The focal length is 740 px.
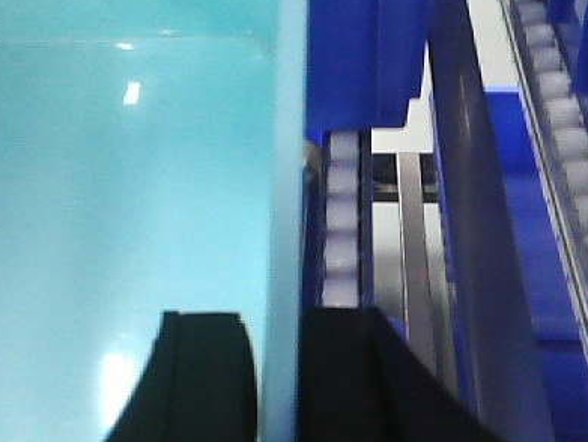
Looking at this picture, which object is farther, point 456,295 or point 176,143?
point 456,295

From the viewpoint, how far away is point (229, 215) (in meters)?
0.229

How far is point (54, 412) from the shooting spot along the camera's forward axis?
22.0 centimetres

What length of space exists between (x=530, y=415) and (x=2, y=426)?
0.298 meters

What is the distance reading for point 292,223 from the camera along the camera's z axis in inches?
4.64

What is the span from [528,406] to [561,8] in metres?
0.355

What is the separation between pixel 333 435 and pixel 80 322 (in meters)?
0.150

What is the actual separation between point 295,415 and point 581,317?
0.431m

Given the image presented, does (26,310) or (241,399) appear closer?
(241,399)

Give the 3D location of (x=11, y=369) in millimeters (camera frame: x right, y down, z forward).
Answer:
(-84, 44, 223)

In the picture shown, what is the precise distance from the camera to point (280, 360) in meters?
0.098

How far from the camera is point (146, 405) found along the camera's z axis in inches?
3.61

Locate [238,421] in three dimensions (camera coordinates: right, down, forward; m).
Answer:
(-0.007, 0.023, 0.090)

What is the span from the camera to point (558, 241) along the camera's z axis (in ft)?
1.738

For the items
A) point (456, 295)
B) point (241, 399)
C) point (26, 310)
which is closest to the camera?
point (241, 399)

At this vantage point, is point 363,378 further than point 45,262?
No

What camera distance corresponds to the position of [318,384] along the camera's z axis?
3.82 inches

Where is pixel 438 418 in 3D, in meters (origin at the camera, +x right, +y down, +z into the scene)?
(0.016, 0.022, 0.088)

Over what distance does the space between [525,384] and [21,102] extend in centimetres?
32.4

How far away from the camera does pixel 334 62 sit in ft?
1.684

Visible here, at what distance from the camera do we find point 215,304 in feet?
0.738

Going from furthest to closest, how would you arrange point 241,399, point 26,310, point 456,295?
point 456,295
point 26,310
point 241,399

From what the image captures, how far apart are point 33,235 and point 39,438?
6.0cm
